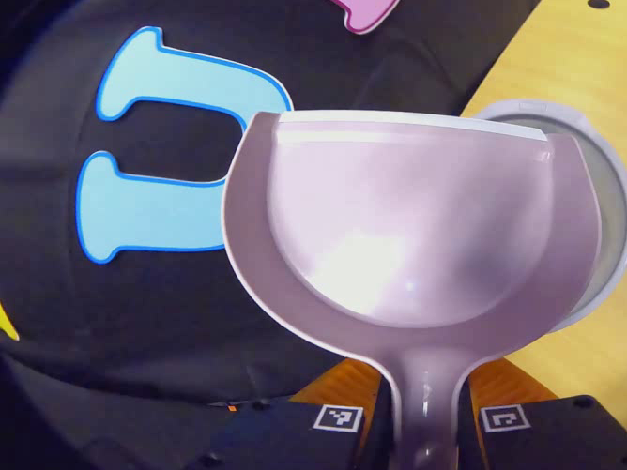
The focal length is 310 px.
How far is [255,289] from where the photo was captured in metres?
0.135

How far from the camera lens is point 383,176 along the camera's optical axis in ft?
0.507

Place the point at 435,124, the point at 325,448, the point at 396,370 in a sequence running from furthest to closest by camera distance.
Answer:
1. the point at 435,124
2. the point at 396,370
3. the point at 325,448

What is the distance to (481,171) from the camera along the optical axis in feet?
0.454

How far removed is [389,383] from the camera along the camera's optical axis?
4.03 inches

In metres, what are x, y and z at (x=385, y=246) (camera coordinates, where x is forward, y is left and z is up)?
(0.151, -0.037, -0.007)

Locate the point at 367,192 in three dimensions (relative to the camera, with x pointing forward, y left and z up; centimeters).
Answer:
(15.6, -2.8, 2.6)

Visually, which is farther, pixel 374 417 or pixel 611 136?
pixel 611 136

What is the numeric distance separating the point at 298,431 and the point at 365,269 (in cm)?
9.9

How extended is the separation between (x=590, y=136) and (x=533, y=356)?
200 millimetres

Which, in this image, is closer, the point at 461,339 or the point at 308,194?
the point at 461,339

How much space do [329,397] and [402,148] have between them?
0.461 ft

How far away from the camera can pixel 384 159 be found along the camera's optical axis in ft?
0.509

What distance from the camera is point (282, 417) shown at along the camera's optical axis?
7.6cm

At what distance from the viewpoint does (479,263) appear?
13.4cm

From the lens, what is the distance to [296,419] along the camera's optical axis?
75mm

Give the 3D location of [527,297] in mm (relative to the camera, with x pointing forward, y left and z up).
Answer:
(115, -101, -36)

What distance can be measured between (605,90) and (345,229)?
233mm

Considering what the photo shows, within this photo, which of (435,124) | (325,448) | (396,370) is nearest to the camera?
(325,448)

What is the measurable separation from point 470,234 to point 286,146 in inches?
4.70

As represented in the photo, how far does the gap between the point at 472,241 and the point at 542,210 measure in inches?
1.83

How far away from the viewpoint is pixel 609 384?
112 mm

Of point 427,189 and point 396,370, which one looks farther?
point 427,189
